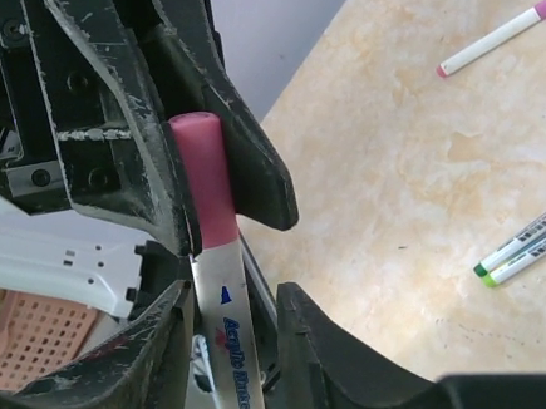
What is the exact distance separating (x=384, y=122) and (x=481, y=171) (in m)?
0.14

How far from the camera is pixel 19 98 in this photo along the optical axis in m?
0.16

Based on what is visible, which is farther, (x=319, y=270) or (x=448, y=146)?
(x=319, y=270)

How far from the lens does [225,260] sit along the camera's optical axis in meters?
0.12

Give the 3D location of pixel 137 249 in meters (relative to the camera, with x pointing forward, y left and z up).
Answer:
(0.473, 0.132, -0.044)

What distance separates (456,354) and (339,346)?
1.012ft

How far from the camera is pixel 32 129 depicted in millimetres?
159

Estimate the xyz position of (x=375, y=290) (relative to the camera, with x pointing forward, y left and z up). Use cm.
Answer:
(44.3, -9.2, -7.7)

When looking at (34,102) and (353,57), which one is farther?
(353,57)

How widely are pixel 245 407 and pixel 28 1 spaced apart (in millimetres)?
130

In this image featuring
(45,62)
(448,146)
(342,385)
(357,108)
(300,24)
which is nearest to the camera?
(342,385)

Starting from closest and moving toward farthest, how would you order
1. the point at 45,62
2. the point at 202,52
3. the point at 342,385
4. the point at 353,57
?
the point at 342,385 < the point at 202,52 < the point at 45,62 < the point at 353,57

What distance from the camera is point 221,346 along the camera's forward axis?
12.7 cm

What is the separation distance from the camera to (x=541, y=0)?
42.9cm

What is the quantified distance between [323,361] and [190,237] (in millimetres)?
36

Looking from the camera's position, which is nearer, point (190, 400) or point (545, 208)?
point (545, 208)

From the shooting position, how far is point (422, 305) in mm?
402

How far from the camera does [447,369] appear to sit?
1.194ft

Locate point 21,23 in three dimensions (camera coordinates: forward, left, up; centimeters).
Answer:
(14.4, 7.5, 5.4)

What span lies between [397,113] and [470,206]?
14.6 cm

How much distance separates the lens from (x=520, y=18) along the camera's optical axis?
426mm

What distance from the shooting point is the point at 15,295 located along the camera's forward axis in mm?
800

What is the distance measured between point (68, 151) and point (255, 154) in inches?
2.76
